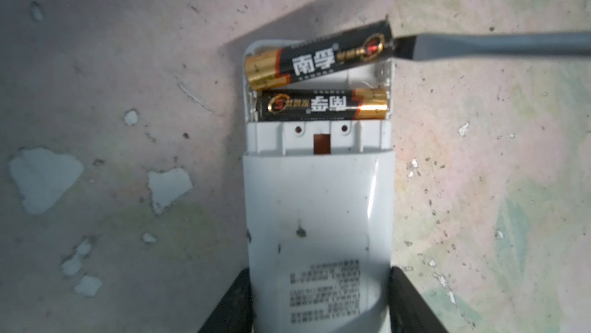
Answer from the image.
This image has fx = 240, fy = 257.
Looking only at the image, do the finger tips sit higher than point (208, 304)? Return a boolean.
True
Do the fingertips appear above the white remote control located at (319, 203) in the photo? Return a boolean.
False
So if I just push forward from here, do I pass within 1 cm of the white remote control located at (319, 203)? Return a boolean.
False
